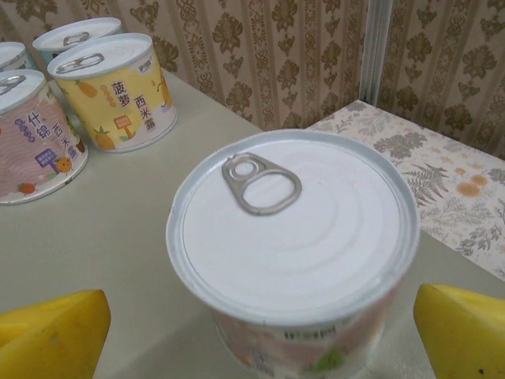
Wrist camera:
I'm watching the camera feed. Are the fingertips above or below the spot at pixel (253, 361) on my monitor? above
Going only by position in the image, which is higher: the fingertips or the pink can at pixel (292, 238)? the pink can at pixel (292, 238)
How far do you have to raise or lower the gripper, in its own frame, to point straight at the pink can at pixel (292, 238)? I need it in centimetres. up by 2.3 cm
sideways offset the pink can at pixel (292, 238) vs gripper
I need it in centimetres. right by 0.8 cm
